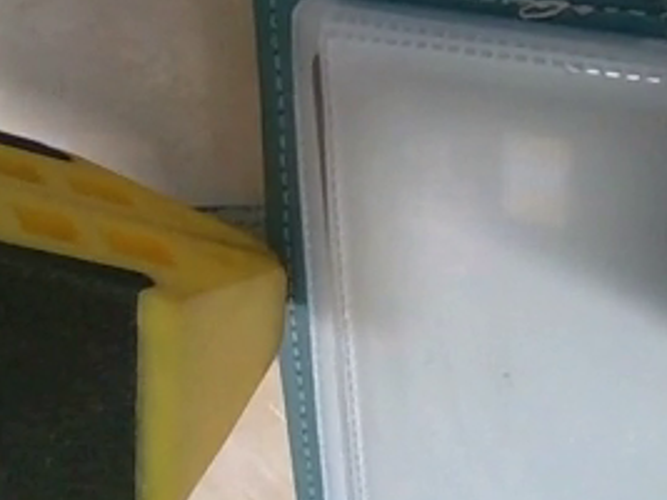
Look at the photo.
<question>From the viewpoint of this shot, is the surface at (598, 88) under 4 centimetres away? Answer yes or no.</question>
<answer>no</answer>
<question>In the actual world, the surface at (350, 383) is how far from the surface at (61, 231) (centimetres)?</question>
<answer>Somewhere around 4.8 centimetres.</answer>
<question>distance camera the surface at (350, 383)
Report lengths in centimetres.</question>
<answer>14.4 centimetres, roughly.</answer>
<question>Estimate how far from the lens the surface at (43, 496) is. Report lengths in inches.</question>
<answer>Close to 4.5 inches.</answer>
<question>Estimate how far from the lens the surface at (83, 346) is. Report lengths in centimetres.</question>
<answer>10.9 centimetres.</answer>
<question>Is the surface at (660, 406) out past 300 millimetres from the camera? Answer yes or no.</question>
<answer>no</answer>
